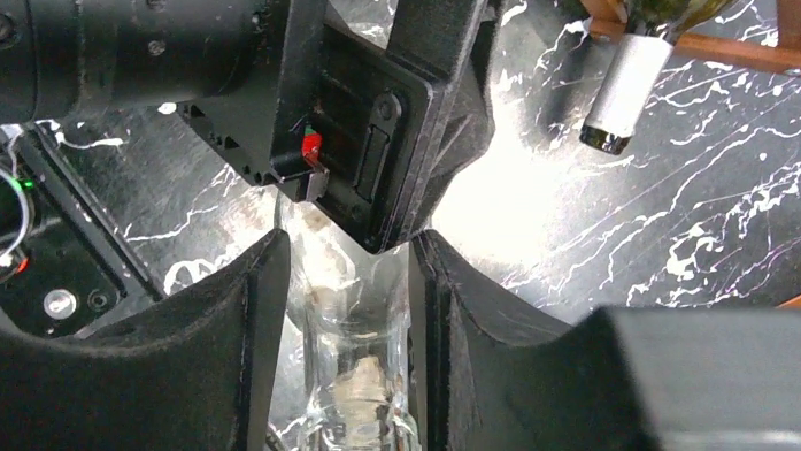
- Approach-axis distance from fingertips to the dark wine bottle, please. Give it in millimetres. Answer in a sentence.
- That'd be 161 millimeters.
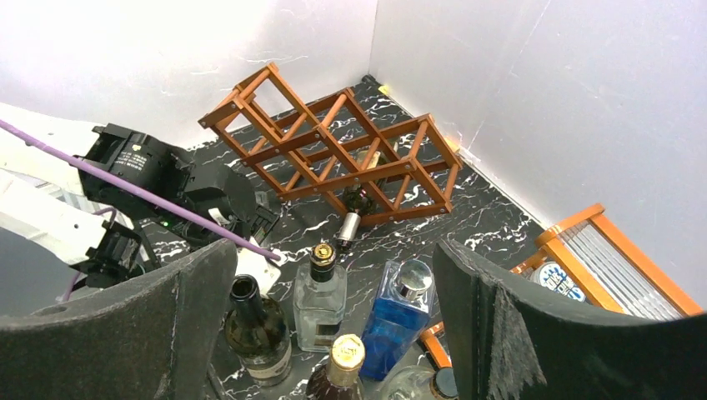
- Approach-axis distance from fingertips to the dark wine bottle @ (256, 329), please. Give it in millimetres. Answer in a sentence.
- That'd be 63 millimeters.
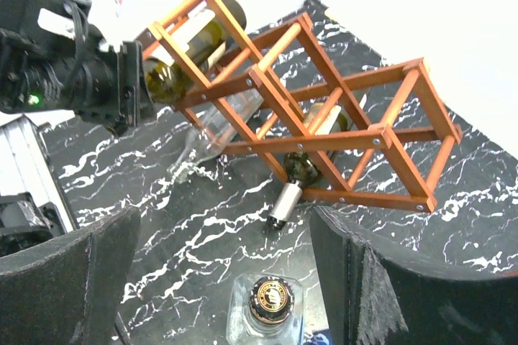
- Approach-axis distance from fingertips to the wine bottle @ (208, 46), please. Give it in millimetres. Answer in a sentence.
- That'd be 370 millimeters.
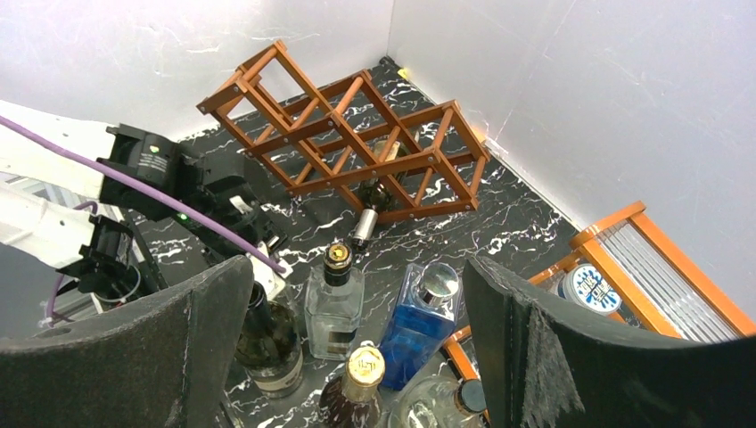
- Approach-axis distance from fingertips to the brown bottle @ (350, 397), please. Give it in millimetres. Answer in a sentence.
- That'd be 6 millimeters.
